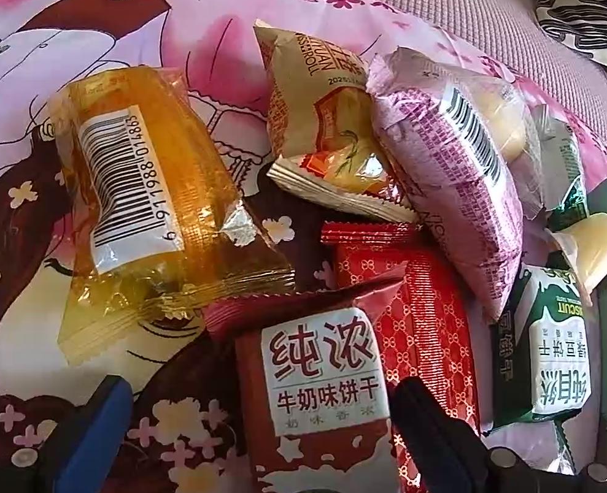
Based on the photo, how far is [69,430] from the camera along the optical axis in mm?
68

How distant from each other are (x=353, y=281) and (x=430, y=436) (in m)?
0.06

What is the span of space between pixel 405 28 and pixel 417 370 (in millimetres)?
250

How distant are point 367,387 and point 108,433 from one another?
0.224 feet

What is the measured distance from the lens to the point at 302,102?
0.14 meters

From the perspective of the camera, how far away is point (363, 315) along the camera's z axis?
0.10 metres

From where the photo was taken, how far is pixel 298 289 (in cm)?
13.3

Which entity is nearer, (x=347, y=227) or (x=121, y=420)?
(x=121, y=420)

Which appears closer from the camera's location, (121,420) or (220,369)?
(121,420)

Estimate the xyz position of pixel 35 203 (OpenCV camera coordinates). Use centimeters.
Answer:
(-10.6, -2.0, 12.3)

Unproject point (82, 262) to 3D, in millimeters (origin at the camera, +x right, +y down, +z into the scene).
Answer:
(-59, 3, 89)

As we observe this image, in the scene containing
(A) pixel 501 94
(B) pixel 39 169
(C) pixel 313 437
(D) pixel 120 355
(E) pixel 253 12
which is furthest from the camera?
(E) pixel 253 12

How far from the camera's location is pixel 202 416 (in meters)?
0.11

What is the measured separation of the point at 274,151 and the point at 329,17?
0.15 meters

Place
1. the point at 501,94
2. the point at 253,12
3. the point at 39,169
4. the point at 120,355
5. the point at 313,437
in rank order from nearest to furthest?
the point at 313,437, the point at 120,355, the point at 39,169, the point at 501,94, the point at 253,12

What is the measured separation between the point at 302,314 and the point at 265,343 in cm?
1.2

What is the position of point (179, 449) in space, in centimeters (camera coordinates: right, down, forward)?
(-3.7, 6.2, 9.9)

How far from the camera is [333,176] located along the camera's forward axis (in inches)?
4.90

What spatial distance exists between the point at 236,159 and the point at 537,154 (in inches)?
5.84

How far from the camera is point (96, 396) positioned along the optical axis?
0.08m

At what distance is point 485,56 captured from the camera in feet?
0.90

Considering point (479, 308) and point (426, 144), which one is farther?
point (479, 308)

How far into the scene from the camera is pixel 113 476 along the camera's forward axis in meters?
0.09
